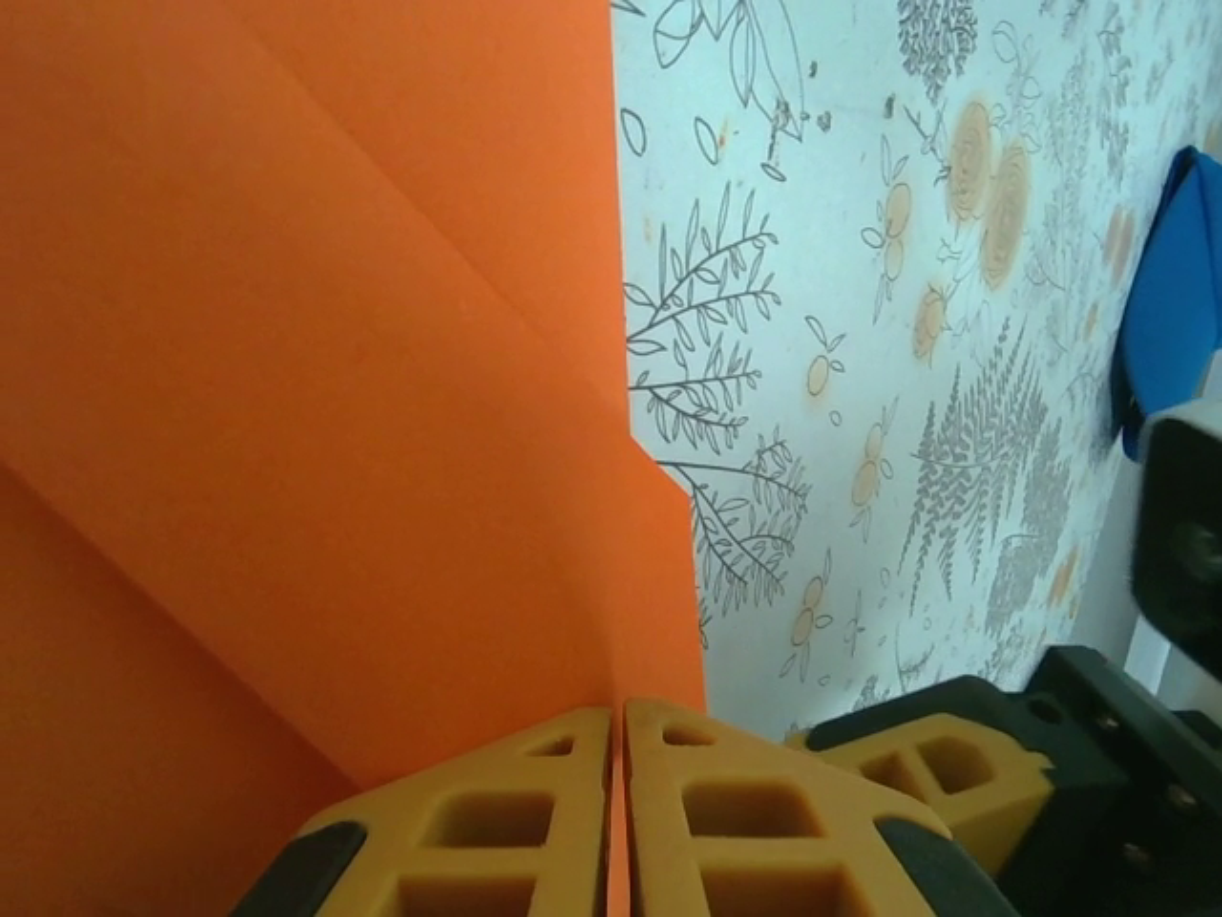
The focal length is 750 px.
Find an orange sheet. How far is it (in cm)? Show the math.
Pixel: (346, 444)
Edges: (306, 46), (369, 782)
Size in the image = sqrt((369 - 306)**2 + (782 - 46)**2) = 739 px
True size ~ 6.5 cm
Distance = focal length * true size / size in the image = 750 * 6.5 / 739 = 6.6 cm
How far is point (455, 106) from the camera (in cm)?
6.8
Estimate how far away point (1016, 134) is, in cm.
20.4
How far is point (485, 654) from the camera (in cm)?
7.8
